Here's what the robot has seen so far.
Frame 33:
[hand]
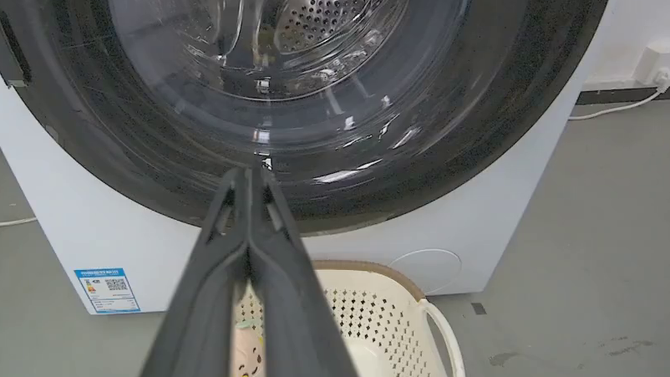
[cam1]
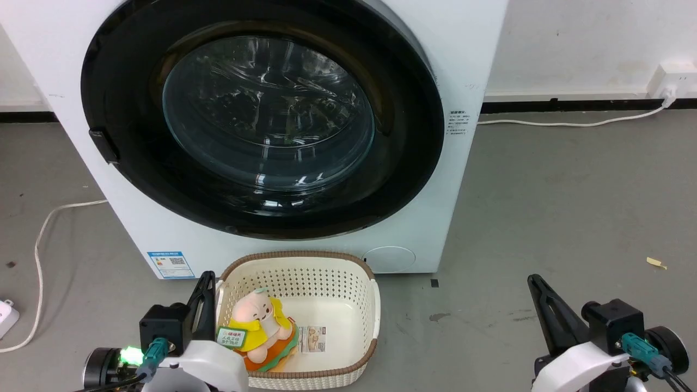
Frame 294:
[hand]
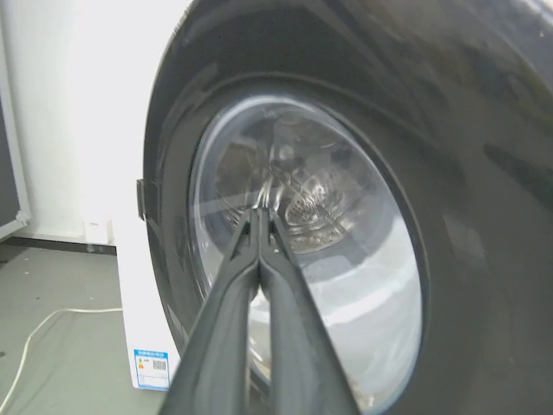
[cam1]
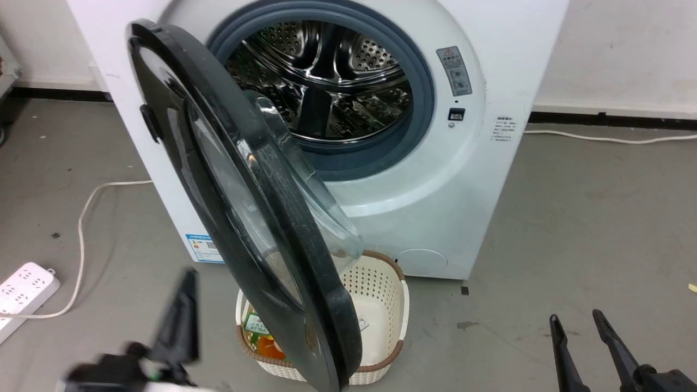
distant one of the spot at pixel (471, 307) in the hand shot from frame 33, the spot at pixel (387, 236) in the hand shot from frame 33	The spot at pixel (471, 307) in the hand shot from frame 33
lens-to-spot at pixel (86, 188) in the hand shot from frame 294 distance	98 centimeters
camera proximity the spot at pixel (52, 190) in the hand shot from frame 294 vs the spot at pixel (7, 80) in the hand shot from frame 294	The spot at pixel (7, 80) in the hand shot from frame 294
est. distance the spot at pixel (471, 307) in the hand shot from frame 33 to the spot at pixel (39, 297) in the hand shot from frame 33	71 centimeters
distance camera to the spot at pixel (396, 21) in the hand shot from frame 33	41 centimeters
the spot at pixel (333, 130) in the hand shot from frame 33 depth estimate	44 centimeters
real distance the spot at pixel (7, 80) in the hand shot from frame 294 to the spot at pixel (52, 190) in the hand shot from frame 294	38 centimeters
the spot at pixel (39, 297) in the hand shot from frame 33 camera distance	63 centimeters
